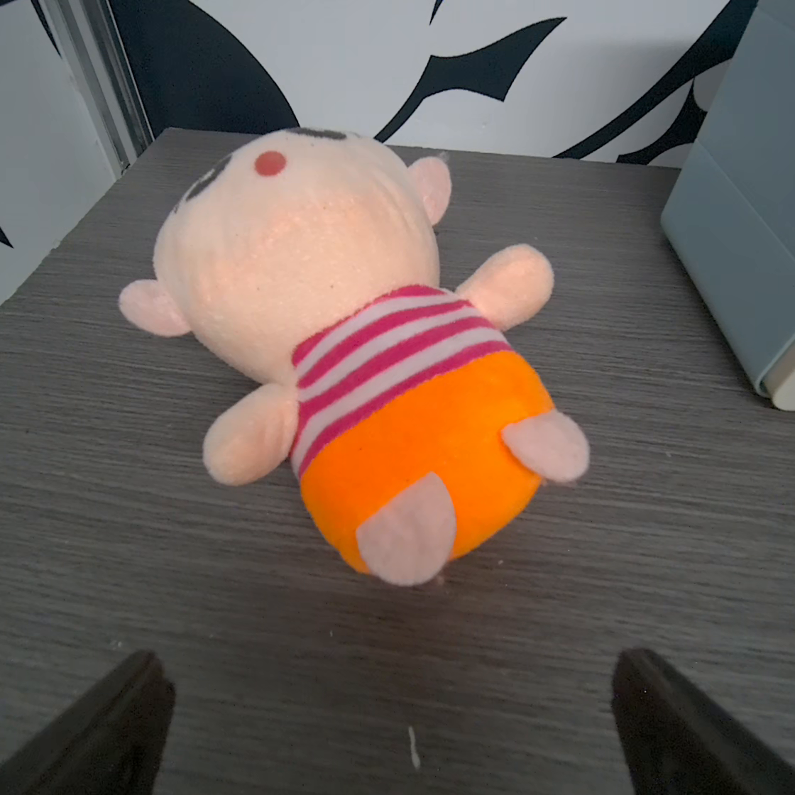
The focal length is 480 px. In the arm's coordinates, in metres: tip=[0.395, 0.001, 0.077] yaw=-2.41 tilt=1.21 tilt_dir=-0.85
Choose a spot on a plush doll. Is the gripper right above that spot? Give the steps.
Plush doll: pixel (352, 346)
Spot straight below the gripper: (374, 746)
Offset right in the image: about -0.008 m
Offset up in the image: about 0.089 m
Image right, in the arm's axes = (cos(yaw), sin(yaw)) = (cos(-2.41), sin(-2.41)) = (-0.744, -0.668)
Image up, in the arm's axes = (-sin(yaw), cos(yaw)) = (0.668, -0.744)
Move = offset right * image right + offset up * image up = -0.008 * (-0.744, -0.668) + 0.089 * (0.668, -0.744) = (0.065, -0.061) m
Goal = tip + move = (0.395, 0.001) + (0.065, -0.061) = (0.460, -0.060) m
Distance to move = sqrt(0.065^2 + (-0.061)^2) = 0.089 m
Lined up (within 0.02 m)? 0.089 >= 0.02, so no
